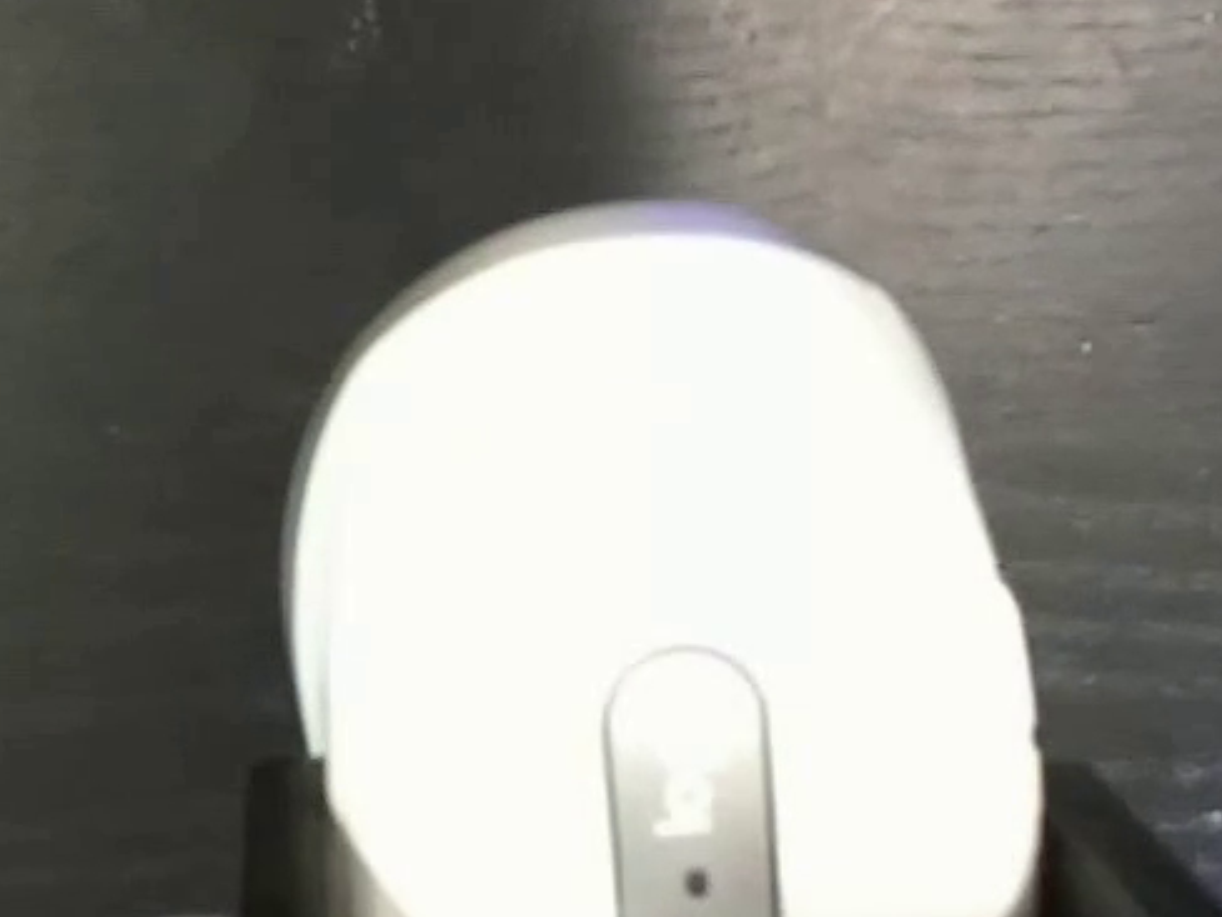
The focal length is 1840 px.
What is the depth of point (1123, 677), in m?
0.293
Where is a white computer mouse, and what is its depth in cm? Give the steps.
Location: (647, 600)
Opposite edges: (327, 781), (1029, 700)
Apparent size = sqrt((1029 - 327)^2 + (781 - 700)^2) = 707 px
Physical size ≈ 5.8 cm
Depth = focal length * physical size / apparent size = 1840 * 5.8 / 707 = 15.1 cm
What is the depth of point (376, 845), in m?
0.149
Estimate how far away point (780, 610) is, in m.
0.148
